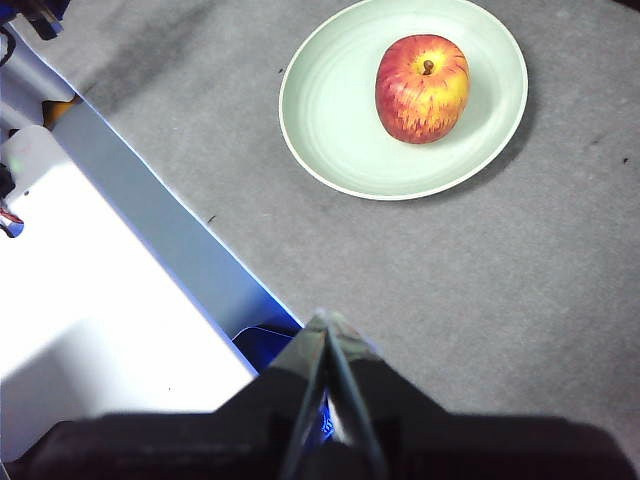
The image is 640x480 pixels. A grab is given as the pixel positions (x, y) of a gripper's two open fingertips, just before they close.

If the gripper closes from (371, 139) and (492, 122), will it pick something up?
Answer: No

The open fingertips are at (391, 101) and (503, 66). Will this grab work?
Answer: No

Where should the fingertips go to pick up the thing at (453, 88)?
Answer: [[363, 98], [483, 88]]

